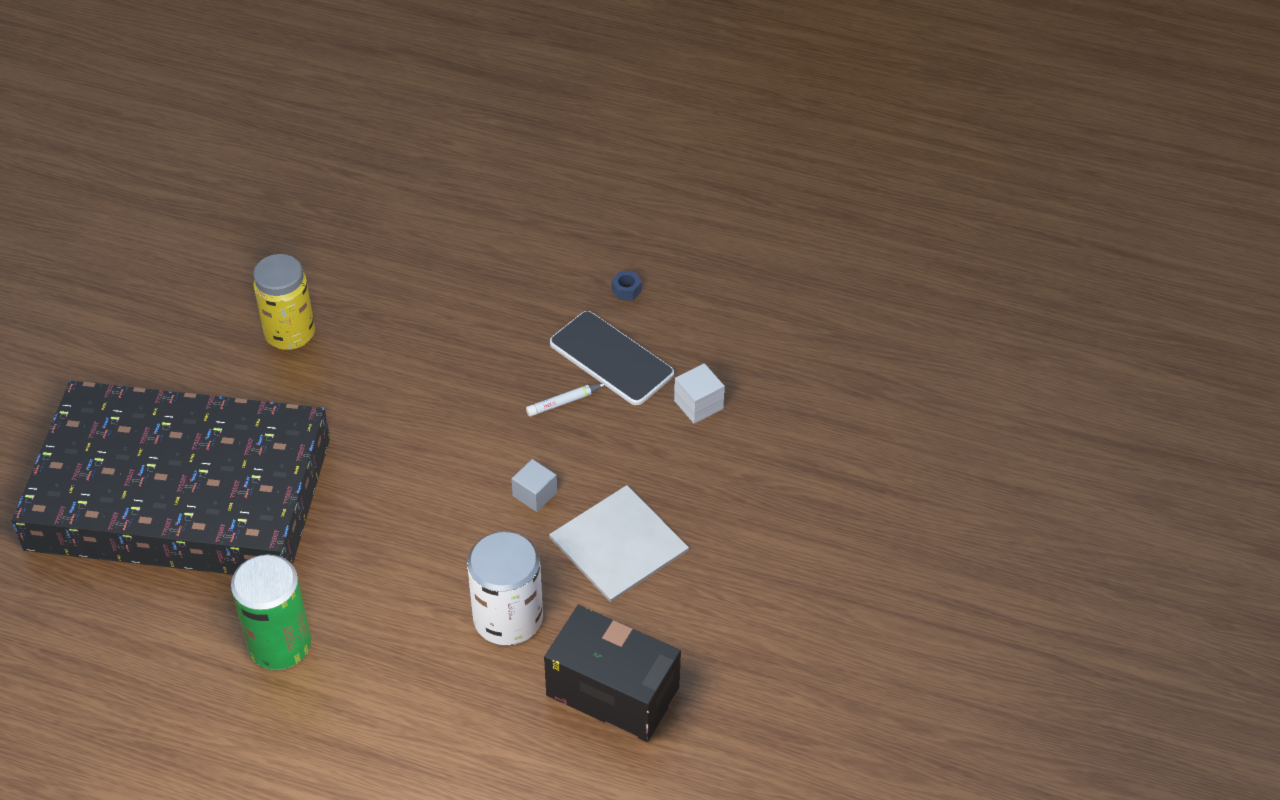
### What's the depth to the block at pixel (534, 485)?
Roughly 216 cm

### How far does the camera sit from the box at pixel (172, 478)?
Roughly 213 cm

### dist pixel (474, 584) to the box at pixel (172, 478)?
Roughly 38 cm

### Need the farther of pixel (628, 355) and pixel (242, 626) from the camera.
Pixel (628, 355)

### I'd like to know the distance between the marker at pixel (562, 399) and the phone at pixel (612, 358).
Roughly 9 cm

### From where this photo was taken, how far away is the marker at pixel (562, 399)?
Roughly 227 cm

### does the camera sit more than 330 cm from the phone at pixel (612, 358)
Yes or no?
No

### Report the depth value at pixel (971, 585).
Roughly 212 cm

